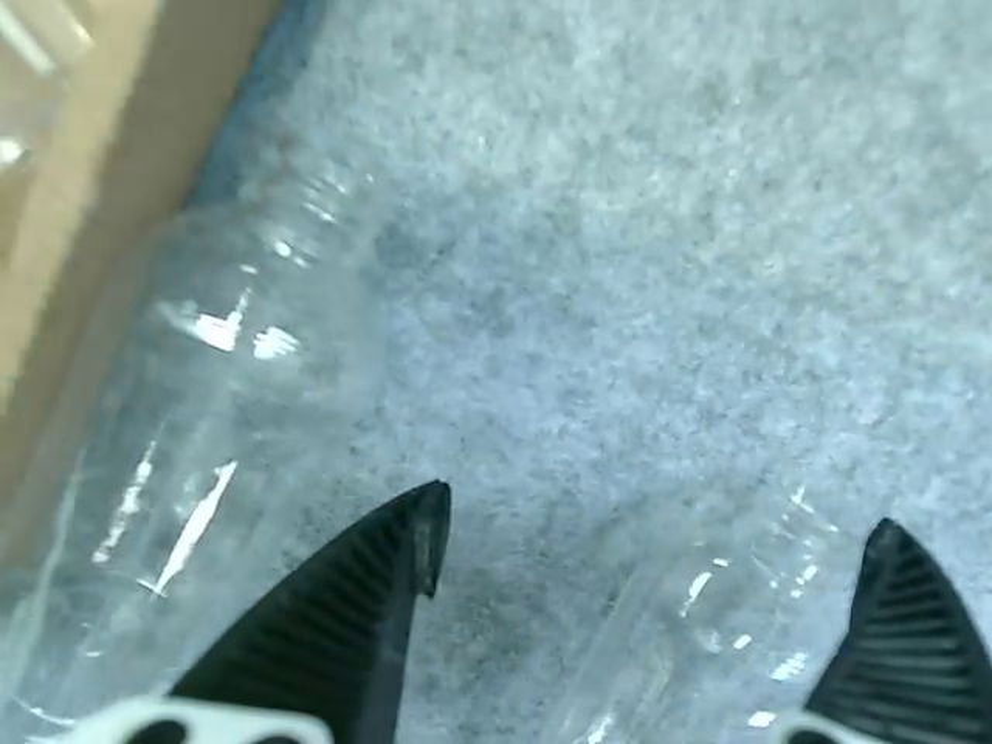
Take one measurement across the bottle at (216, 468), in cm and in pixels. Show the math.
Physical size ≈ 4.4 cm
Opposite edges: (95, 415), (305, 507)
Size in pixels = √((305 − 95)² + (507 − 415)²) = 229 px
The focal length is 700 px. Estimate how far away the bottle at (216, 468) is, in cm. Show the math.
Distance = focal length × physical size ÷ size in pixels = 700 × 4.4 ÷ 229 = 13.4 cm
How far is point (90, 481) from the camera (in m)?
0.144
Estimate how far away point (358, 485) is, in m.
0.144
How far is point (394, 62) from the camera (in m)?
0.113
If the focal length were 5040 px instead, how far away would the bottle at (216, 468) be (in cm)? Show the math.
Distance = focal length × physical size ÷ size in pixels = 5040 × 4.4 ÷ 229 = 96.8 cm
